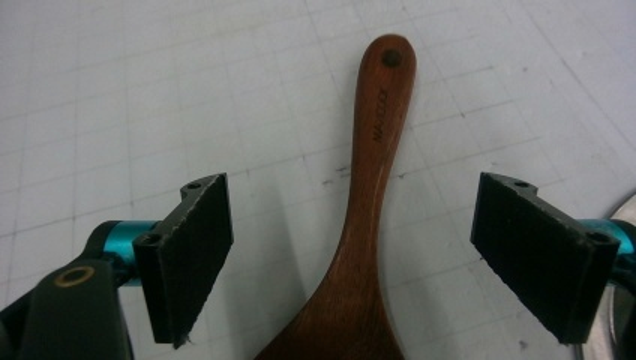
Depth reading at the spot at pixel x=180, y=101 in cm?
14.6
Give the 3D distance separating the handle seen at x=375, y=150 and the spot at pixel x=470, y=308. Use cm.
6.2
Estimate depth: the spot at pixel x=537, y=335. Use cm.
10.3
How much farther into the scene does the spot at pixel x=176, y=165 lie than the spot at pixel x=470, y=308 in cm?
2.6
Find the distance between the handle seen at x=375, y=150 and the camera. Use cm.
11.8
Tell me the distance between the spot at pixel x=537, y=335 and the spot at pixel x=176, y=165. Use cm.
14.3
